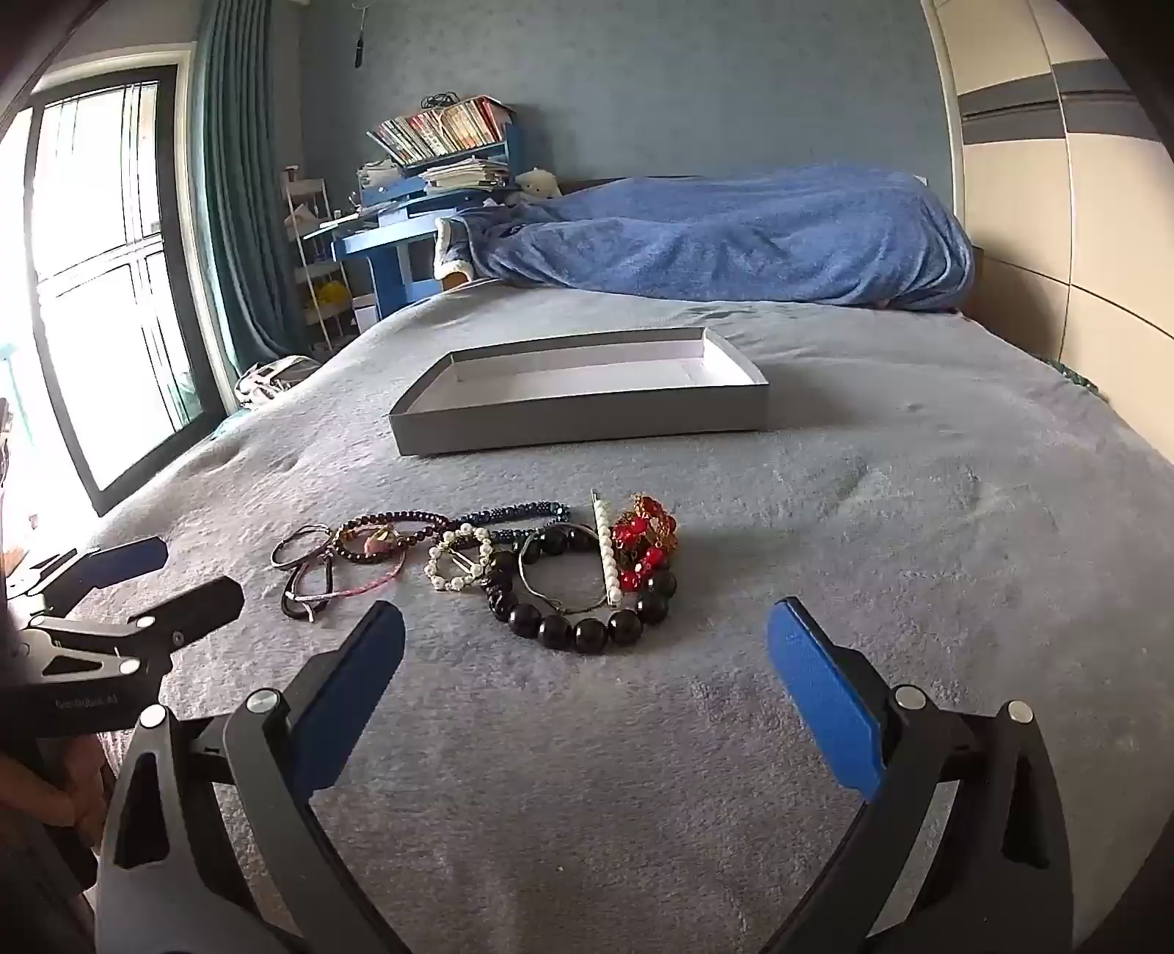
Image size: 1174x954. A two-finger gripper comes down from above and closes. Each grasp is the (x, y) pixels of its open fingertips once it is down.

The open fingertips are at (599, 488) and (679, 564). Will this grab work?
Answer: No

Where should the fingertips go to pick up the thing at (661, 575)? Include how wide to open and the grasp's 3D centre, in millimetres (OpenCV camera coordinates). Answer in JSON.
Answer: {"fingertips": [[597, 594], [667, 503]], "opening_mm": 76, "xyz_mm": [27, 30, 216]}

